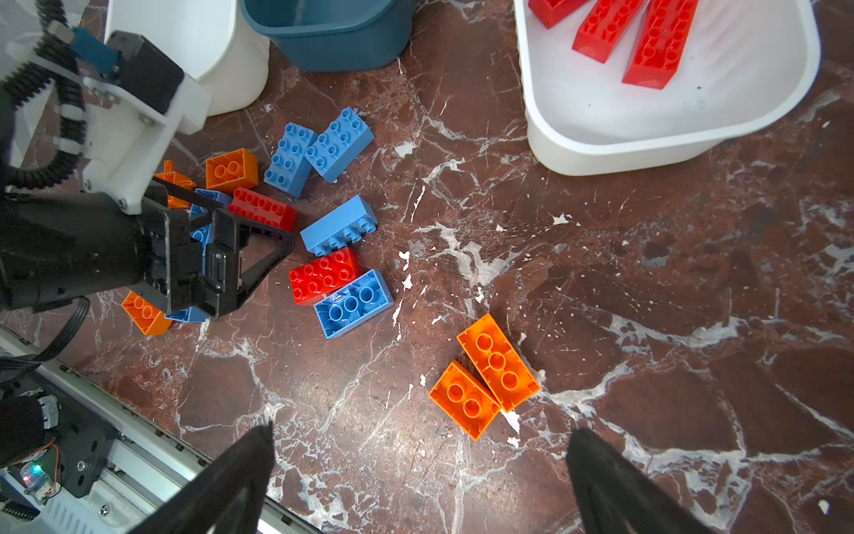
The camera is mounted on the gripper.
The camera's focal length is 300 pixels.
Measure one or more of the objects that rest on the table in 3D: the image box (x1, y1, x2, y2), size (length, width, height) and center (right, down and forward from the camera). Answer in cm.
1. orange toy brick: [429, 361, 500, 441]; [4.8, 3.4, 2.3]; [3.2, 9.8, 24.4] cm
2. blue toy brick: [314, 270, 394, 340]; [6.8, 3.5, 2.4]; [-6.4, 3.2, 27.1] cm
3. blue toy brick: [306, 107, 375, 183]; [6.2, 3.6, 2.4]; [-8.6, -11.2, 29.7] cm
4. blue toy brick: [264, 123, 317, 198]; [6.3, 3.4, 2.3]; [-13.6, -10.2, 30.5] cm

